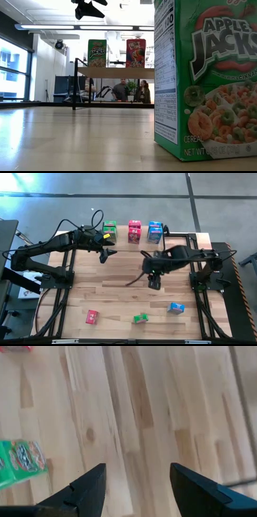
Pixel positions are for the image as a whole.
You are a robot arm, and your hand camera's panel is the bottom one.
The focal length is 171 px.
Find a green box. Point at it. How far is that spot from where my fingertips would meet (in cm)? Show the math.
Where the fingertips would meet: pixel (140, 469), depth: about 10.9 cm
Green box: pixel (12, 462), depth: about 28.8 cm
Forward = object depth - fingertip depth = 28.8 - 10.9 = 17.9 cm
Right of the fingertips: about -20.0 cm
Down from the fingertips: about 1.9 cm
Distance = sqrt(forward^2 + right^2 + down^2) = sqrt(17.9^2 + (-20.0)^2 + 1.9^2) = 26.9 cm
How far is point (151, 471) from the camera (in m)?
0.403
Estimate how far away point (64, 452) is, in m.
0.398
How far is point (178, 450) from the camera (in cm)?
40.7
